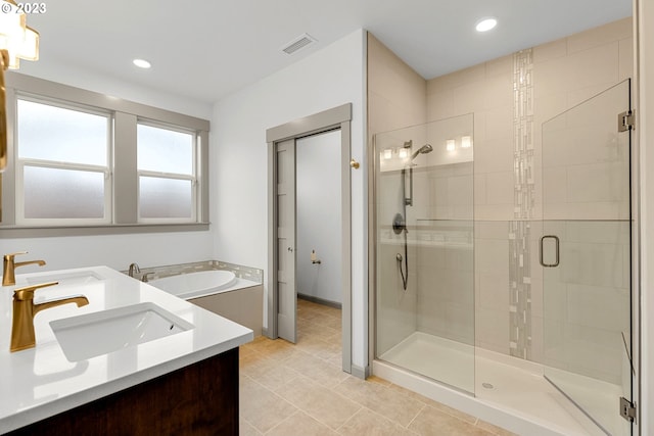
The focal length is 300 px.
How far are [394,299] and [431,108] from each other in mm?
2032

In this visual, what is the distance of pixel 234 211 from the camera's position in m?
3.56

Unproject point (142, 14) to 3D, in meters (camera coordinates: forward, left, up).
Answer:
(2.18, 1.34, 1.48)

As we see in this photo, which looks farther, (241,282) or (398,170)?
(241,282)

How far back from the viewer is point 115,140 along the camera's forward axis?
316 centimetres

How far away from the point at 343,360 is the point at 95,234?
2731mm

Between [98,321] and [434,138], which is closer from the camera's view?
[98,321]

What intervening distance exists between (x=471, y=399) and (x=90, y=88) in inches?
167

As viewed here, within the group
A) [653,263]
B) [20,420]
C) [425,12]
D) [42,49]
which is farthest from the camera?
[42,49]

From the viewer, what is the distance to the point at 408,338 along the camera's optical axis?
8.59 ft

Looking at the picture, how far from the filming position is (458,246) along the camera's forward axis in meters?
2.35

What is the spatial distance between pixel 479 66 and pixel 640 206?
7.25 ft

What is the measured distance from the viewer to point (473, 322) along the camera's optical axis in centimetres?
235

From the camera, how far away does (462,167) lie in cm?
223

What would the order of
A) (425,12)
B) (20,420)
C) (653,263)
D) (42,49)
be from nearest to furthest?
(20,420) < (653,263) < (425,12) < (42,49)

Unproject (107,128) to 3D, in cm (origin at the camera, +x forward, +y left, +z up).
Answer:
(320, 234, 96)

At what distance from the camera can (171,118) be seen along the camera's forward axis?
350 centimetres

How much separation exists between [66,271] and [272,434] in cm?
171

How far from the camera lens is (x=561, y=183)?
2.27 meters

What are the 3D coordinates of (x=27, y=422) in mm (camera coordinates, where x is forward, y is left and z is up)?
(639, 640, -436)

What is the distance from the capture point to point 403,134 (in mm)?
2432

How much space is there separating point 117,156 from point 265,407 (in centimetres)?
288

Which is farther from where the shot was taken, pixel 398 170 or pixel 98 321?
pixel 398 170
